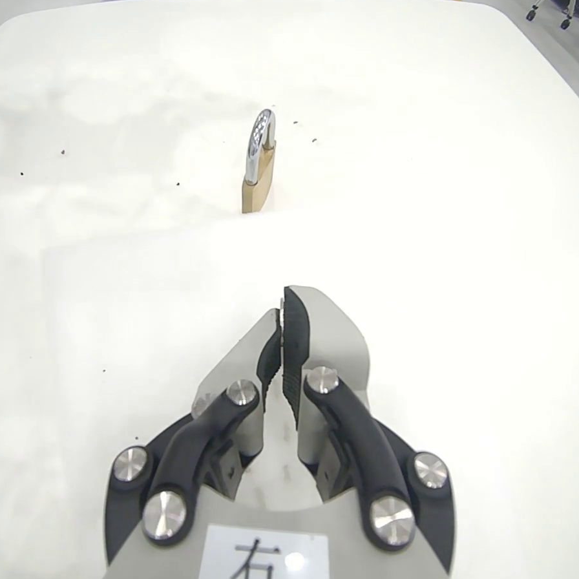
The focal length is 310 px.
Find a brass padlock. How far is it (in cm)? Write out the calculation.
Pixel: (258, 176)
Edges: (252, 212), (268, 108)
Size in the image = √((268 - 252)² + (212 - 108)²) = 105 px
Actual size ≈ 6.0 cm
Distance from the camera = focal length × actual size / size in the image = 310 × 6.0 / 105 = 17.7 cm
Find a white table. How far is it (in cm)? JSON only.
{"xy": [431, 176], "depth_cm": 24.1}
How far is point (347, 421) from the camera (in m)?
0.075
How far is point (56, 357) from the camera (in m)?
0.167
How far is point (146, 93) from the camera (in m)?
0.251
